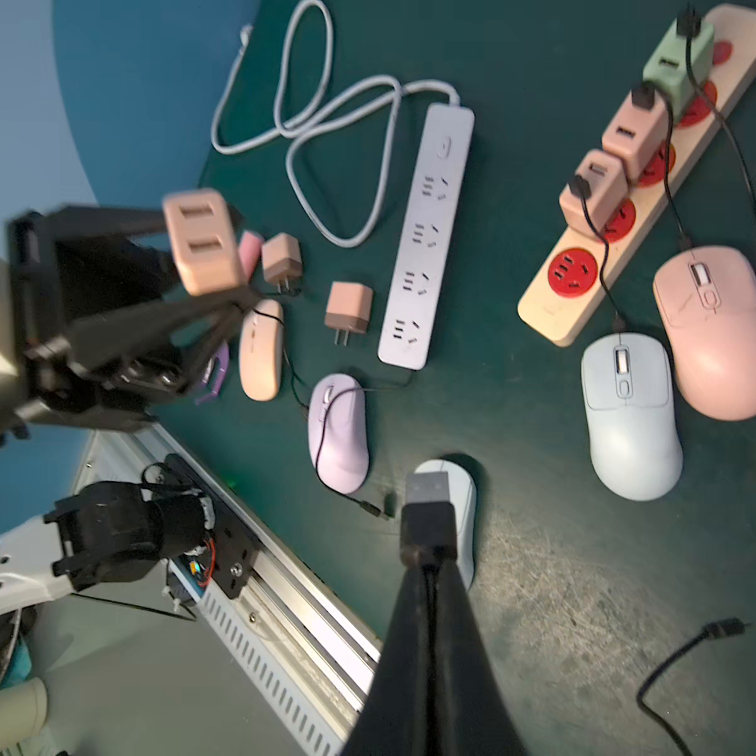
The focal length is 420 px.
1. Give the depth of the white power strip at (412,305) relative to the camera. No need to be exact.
Approximately 39 cm.
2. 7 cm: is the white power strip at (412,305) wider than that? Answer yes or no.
No.
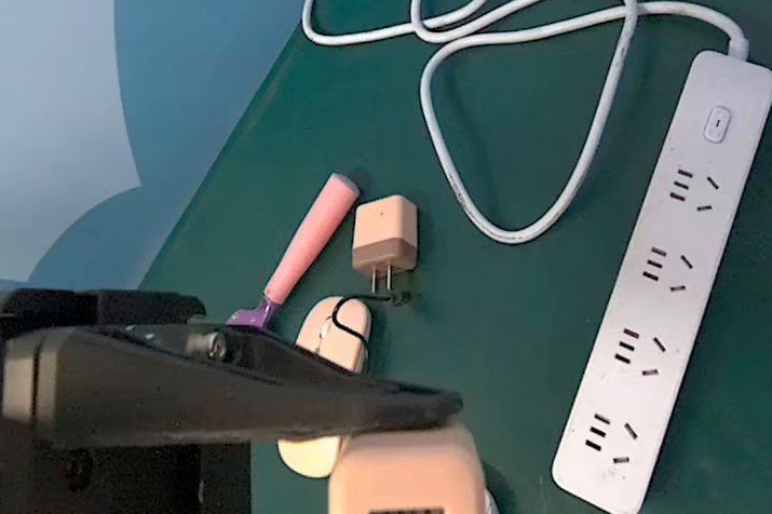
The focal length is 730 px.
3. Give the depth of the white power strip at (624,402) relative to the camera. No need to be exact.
Approximately 37 cm.
